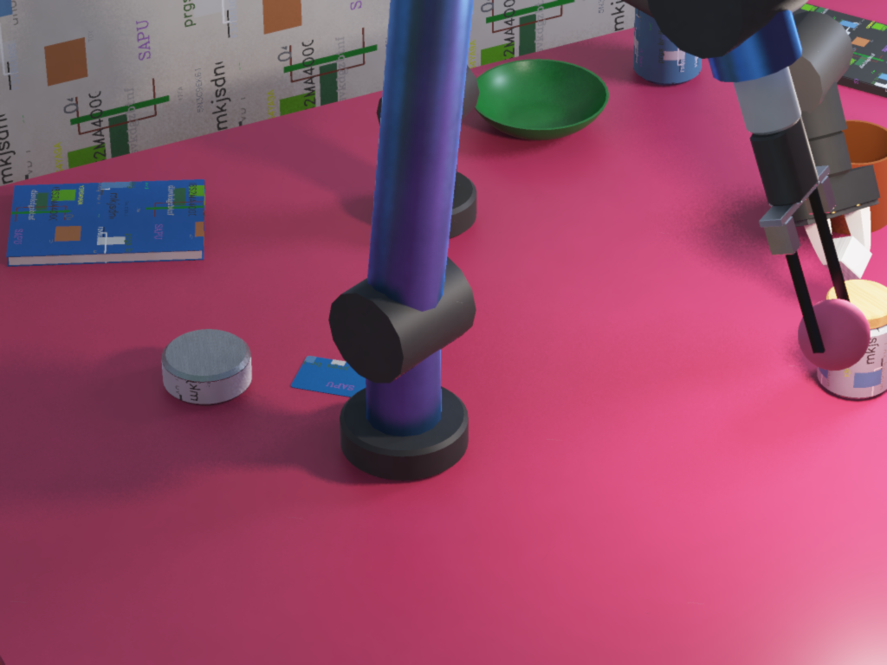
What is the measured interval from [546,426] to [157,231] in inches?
19.83

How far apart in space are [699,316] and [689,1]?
2.585ft

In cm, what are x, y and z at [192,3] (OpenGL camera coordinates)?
(-29.4, 38.6, -355.0)

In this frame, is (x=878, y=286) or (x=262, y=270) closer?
(x=878, y=286)

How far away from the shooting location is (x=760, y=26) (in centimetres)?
224.3

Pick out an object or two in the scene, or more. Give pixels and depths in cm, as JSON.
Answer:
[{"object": "book", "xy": [106, 222], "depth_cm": 311.3}, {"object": "ball", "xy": [837, 335], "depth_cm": 235.2}]

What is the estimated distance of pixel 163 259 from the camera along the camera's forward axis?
307.6 centimetres

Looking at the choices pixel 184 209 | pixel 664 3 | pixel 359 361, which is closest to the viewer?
pixel 664 3

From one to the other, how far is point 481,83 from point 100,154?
21.37 inches

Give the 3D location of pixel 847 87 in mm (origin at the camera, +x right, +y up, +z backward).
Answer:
(448, 271, -3355)

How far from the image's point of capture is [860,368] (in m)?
2.849

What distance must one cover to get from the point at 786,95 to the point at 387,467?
0.645 m

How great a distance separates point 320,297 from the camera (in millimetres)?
3022

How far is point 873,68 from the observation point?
336.5 centimetres

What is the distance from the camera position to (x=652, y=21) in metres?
3.314

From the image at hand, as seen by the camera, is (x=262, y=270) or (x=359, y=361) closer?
(x=359, y=361)

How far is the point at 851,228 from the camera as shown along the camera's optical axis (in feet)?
9.635

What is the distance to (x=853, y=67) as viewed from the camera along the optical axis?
3.367 m
